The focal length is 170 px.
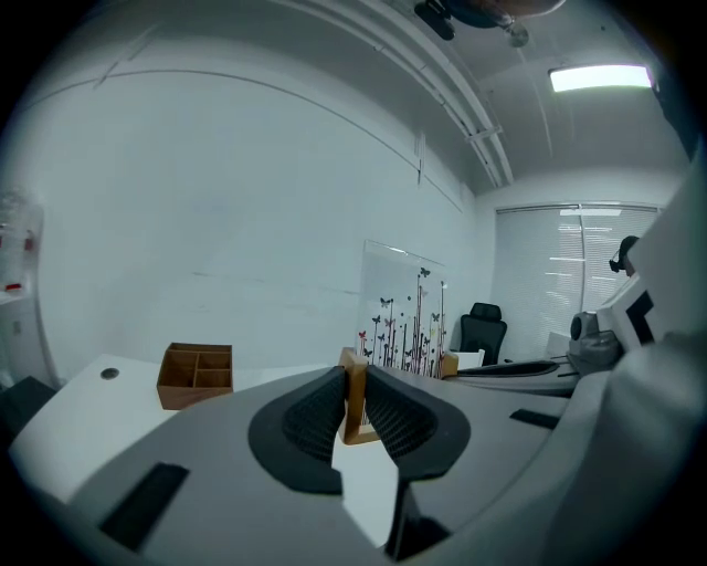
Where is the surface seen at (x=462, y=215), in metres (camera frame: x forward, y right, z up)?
(1.713, 1.303, 0.822)

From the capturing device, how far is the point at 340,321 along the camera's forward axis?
0.938 m

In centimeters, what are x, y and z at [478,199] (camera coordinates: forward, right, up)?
(192.6, 180.7, 121.3)

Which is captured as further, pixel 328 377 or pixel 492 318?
pixel 492 318

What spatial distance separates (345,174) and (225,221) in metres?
0.690

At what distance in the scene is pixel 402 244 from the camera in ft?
3.821

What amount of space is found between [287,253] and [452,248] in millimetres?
1590

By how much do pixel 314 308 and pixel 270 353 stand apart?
314mm

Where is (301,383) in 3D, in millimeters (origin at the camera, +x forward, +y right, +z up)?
(78, -28, -53)

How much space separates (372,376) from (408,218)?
128.5cm

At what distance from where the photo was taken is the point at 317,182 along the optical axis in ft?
2.620

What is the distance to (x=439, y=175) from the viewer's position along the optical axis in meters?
1.449

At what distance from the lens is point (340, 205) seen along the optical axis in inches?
34.79

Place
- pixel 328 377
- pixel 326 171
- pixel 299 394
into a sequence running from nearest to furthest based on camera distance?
pixel 299 394, pixel 328 377, pixel 326 171

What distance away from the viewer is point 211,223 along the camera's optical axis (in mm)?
560

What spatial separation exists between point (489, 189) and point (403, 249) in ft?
6.652

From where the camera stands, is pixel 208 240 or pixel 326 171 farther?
pixel 326 171

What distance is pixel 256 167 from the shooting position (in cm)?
62.8

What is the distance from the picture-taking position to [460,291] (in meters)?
1.724

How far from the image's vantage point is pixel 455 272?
5.379 feet

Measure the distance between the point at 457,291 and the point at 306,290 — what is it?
1657 millimetres

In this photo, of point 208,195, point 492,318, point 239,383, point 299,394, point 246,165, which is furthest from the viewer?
point 492,318

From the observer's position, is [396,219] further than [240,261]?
Yes
